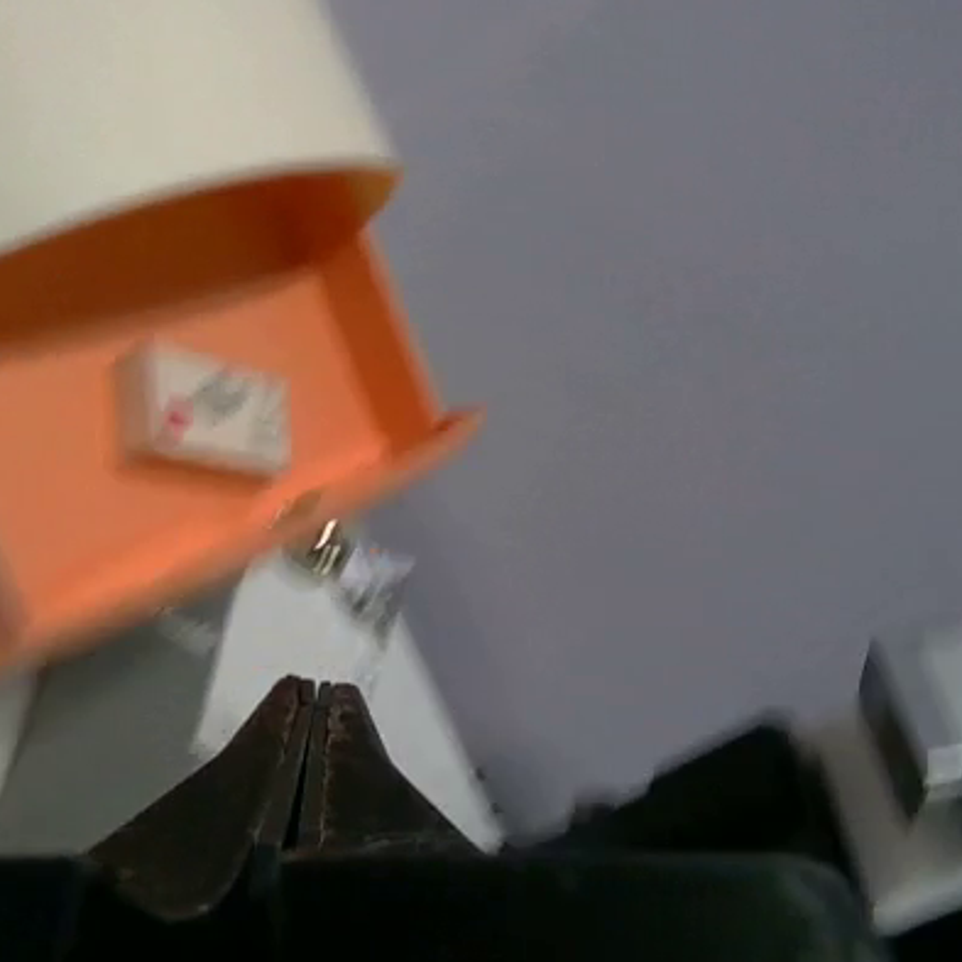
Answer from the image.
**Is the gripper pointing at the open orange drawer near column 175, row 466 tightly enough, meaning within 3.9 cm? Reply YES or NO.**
NO

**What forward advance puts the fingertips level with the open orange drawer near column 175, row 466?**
12.8 cm

